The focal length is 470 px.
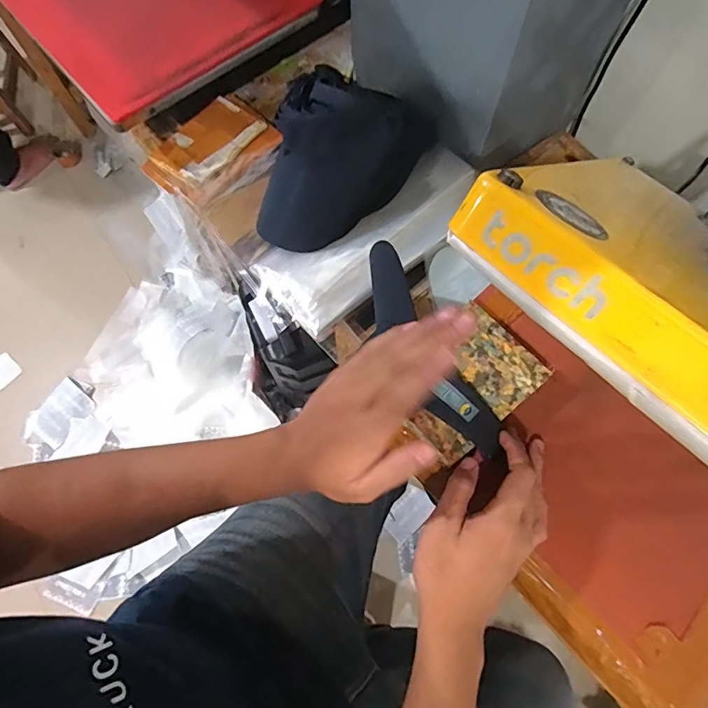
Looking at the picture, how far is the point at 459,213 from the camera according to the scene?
0.252 metres

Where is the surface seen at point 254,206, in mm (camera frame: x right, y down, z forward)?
(-152, -226, 722)

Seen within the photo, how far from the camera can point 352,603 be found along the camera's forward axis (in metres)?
0.536

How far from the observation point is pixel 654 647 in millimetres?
401

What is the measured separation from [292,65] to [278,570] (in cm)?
80.4

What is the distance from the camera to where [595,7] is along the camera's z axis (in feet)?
1.869

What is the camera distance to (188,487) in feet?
1.230

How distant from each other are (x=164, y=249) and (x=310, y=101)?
107.4 centimetres

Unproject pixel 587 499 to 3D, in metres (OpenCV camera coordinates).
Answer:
(0.223, 0.140, 0.452)

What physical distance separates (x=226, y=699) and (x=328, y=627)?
0.122 m

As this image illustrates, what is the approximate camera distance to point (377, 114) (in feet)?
1.924

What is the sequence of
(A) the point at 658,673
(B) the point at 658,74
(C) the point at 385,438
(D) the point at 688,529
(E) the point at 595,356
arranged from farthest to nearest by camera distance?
1. (B) the point at 658,74
2. (D) the point at 688,529
3. (A) the point at 658,673
4. (C) the point at 385,438
5. (E) the point at 595,356

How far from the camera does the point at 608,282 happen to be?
0.216m

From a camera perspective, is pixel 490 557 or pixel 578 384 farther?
pixel 578 384

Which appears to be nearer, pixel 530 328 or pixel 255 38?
pixel 530 328

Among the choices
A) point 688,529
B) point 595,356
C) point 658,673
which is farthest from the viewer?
point 688,529

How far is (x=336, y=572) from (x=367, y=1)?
785mm

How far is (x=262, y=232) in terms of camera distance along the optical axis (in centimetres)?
68.6

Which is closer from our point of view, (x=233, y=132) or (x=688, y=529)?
(x=688, y=529)

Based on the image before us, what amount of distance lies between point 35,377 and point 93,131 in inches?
34.41

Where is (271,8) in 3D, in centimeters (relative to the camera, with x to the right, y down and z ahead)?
(-11.8, -49.5, 67.7)

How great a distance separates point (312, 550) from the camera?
53.2cm

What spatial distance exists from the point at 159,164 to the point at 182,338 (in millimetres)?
760
